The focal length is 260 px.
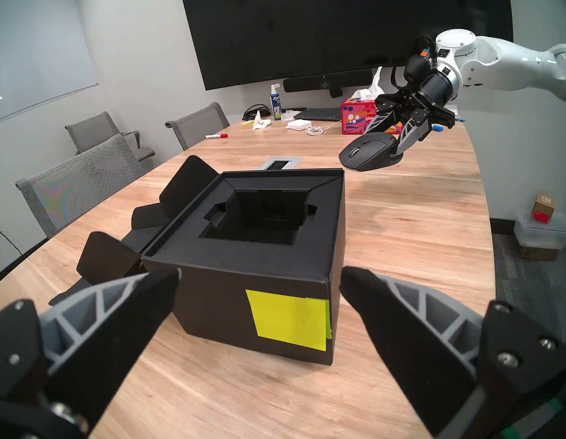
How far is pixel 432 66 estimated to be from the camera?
383 mm

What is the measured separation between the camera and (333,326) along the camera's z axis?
11.14 inches

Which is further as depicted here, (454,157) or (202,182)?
(454,157)

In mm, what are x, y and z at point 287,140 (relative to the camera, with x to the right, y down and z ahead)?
(25, -321, 1026)

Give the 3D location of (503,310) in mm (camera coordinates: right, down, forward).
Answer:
(61, 26, 63)

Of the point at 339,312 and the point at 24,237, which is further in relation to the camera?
the point at 24,237

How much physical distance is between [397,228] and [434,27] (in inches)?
40.28

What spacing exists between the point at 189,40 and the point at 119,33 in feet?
2.562

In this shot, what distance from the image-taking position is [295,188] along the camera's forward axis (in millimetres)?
371

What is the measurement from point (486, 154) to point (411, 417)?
4.750 feet

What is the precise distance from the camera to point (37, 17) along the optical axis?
1.367 meters

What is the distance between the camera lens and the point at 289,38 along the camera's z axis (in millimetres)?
1182

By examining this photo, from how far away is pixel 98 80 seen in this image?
2.051m

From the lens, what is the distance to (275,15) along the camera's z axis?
113.3 cm

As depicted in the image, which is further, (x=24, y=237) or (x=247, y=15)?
(x=24, y=237)

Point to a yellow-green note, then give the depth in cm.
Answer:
(289,319), 25.4 cm

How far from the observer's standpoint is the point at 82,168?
2.687 feet

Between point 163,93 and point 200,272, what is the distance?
2.105 metres
